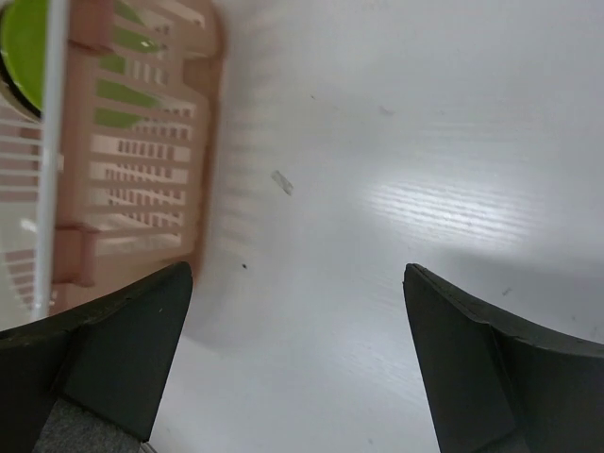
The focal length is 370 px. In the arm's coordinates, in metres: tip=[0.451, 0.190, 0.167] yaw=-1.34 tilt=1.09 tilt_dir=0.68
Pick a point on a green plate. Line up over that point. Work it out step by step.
Green plate: pixel (24, 47)
Going straight down, the gripper lands at: (431, 260)
Gap right in the image ~ -0.330 m
Gap up in the image ~ 0.198 m
Image right, in the arm's axes = (cos(yaw), sin(yaw)) = (cos(-1.34), sin(-1.34)) = (0.229, -0.973)
Image up, in the arm's axes = (-sin(yaw), cos(yaw)) = (0.973, 0.229)
Move = gap right * image right + gap up * image up = -0.330 * (0.229, -0.973) + 0.198 * (0.973, 0.229) = (0.117, 0.366) m
Target = tip + move = (0.451, 0.190) + (0.117, 0.366) = (0.568, 0.556) m
Distance to move = sqrt(0.117**2 + 0.366**2) = 0.384 m
Lined up to begin with (within 0.02 m)? 0.384 >= 0.02, so no
